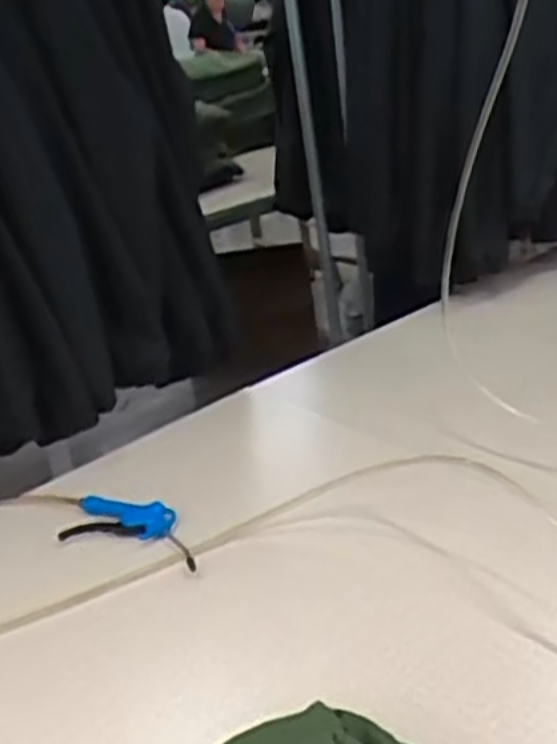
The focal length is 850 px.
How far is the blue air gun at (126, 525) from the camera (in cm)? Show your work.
Edges: (58, 532), (196, 566)
True span ≈ 17.2 cm
Span in pixels = √((196 - 58)² + (566 - 532)²) = 142 px
Depth = focal length × true span / span in pixels = 850 × 17.2 / 142 = 103.0 cm
